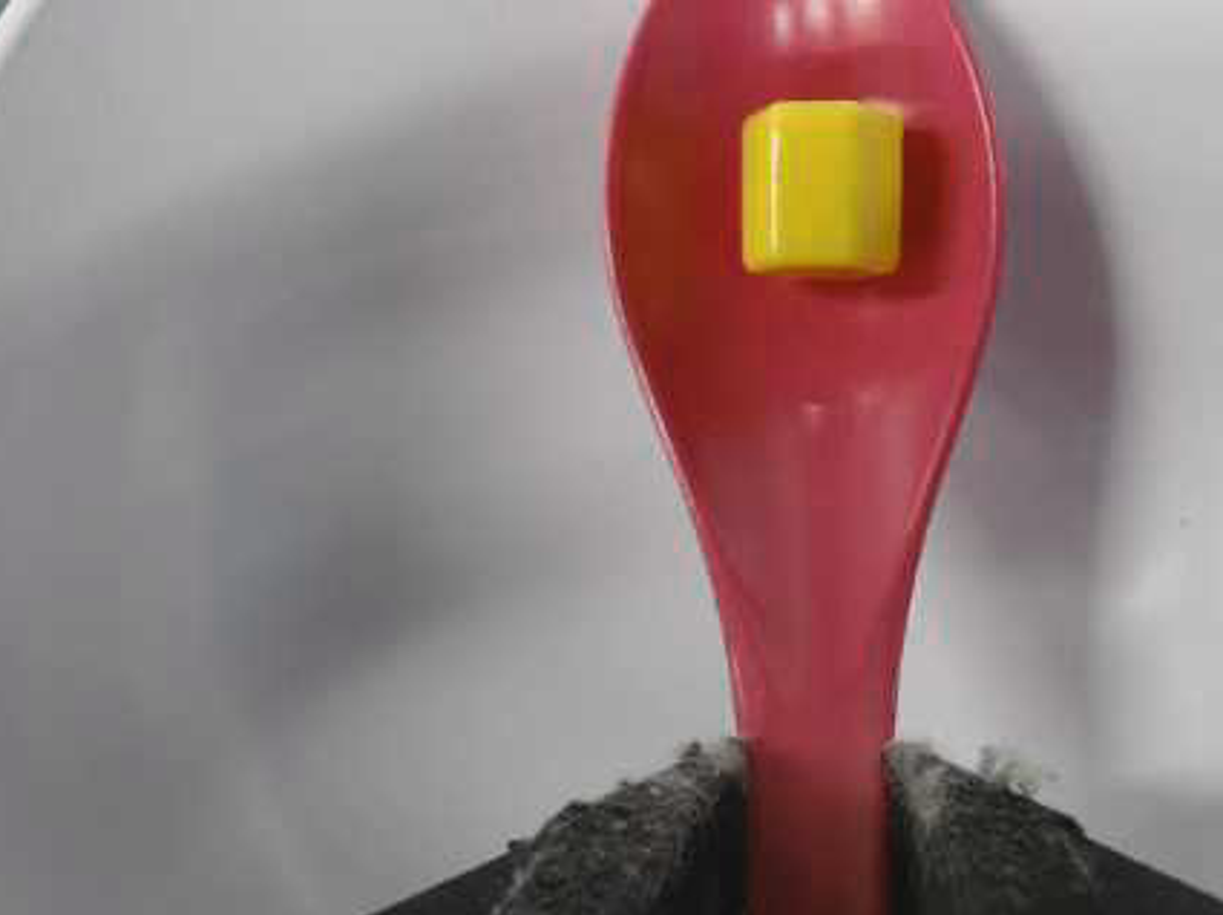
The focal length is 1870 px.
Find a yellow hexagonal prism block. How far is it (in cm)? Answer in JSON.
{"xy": [821, 188], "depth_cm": 16.6}
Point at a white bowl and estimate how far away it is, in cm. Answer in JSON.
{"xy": [286, 576], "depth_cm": 20.0}
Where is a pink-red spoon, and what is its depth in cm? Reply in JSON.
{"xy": [815, 551], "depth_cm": 16.9}
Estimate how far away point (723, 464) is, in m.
0.171
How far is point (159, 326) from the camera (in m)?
0.183
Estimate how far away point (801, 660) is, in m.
0.168
